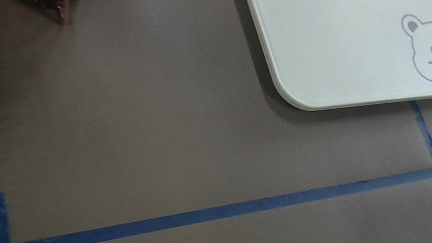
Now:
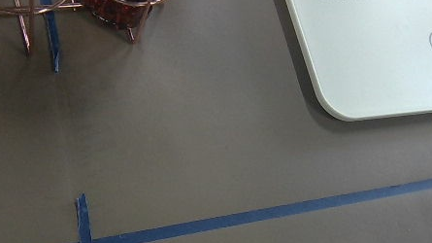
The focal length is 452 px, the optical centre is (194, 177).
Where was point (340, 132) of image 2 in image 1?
[300, 123]
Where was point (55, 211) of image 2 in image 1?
out of view
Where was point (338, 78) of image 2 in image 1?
[300, 63]
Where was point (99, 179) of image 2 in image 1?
[20, 176]
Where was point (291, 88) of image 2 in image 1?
[247, 75]
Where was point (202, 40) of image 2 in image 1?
[146, 21]
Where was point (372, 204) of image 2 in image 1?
[337, 201]
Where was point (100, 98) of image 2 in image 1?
[24, 85]
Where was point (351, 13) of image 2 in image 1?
out of view
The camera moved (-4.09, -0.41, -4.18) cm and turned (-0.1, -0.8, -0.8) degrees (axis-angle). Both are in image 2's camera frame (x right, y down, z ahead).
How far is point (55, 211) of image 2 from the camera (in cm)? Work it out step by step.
Same point in image 1: out of view, so can't triangulate
Depth ≈ 33.9 cm
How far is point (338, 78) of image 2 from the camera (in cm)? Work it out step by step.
Same point in image 1: (300, 63)
Lens distortion: small
Without the rotation = (300, 63) rotated by (0.1, 0.8, 0.8) degrees = (308, 63)
Disparity in x = 308 - 338 = -30 px
Pixels from centre = 308 - 194 = 114 px
Depth = (focal length × move right - pixels from centre × move ahead) / disparity = (452 × (-4.09) - 114 × (-4.18)) / (-30) = (-1848.68 - (-476.52)) / (-30) = -1372.16 / (-30) = 45.7 cm
